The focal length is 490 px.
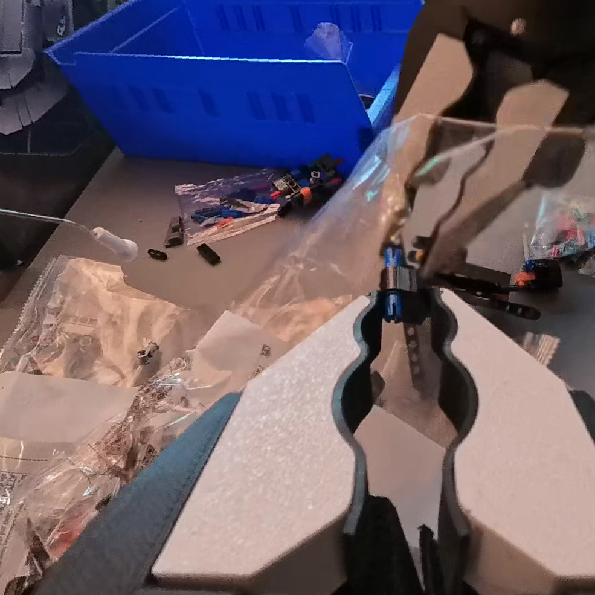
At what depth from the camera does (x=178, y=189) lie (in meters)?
0.495

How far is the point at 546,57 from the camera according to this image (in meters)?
0.202

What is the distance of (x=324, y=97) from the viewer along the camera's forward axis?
0.410 meters

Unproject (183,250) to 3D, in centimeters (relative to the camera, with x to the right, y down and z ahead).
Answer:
(-8.4, -3.4, 43.8)

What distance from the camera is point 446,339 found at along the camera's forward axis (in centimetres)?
11.1

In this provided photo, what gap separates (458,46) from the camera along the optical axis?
0.221 metres

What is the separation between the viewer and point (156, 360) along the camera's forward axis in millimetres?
349

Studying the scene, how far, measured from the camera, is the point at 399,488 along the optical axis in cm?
24.2

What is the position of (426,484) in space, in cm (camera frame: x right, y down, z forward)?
(6.9, 10.0, 24.0)

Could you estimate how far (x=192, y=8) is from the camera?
2.083 ft

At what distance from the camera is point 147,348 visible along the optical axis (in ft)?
1.131
